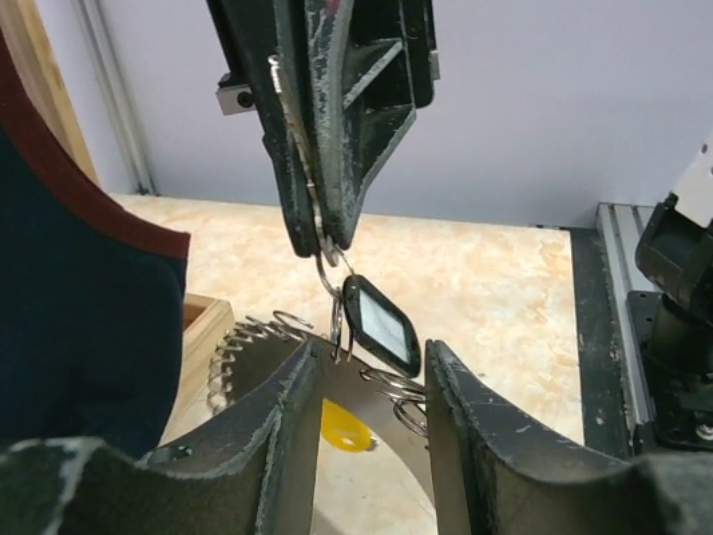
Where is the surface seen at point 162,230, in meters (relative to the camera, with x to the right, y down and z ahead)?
(-0.121, -0.023, 0.331)

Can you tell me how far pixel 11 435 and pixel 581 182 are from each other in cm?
68.8

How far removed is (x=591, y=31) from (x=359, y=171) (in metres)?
0.60

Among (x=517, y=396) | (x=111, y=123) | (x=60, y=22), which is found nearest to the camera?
(x=517, y=396)

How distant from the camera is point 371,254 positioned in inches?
25.67

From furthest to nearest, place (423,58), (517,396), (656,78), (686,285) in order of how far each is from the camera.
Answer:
(656,78)
(517,396)
(686,285)
(423,58)

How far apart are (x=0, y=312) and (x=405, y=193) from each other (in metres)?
0.59

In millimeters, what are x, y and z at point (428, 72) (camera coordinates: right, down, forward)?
(24, -65, 176)

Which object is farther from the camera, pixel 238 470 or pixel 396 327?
pixel 396 327

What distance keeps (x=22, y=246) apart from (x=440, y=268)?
0.44 m

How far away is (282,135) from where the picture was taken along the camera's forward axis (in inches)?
4.84

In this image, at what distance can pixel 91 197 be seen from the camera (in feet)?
0.94

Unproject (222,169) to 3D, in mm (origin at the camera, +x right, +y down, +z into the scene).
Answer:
(-218, -160, 866)

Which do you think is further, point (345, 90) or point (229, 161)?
point (229, 161)

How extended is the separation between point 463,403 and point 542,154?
677 millimetres

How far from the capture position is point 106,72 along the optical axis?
80.8 centimetres

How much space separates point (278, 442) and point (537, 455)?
0.130 feet

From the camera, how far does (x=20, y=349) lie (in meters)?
0.30

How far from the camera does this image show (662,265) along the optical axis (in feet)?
1.30

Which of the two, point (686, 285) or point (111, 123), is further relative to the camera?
point (111, 123)

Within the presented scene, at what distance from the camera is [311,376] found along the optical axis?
4.83 inches

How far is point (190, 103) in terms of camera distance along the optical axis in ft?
2.69

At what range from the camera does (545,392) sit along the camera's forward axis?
1.460 feet
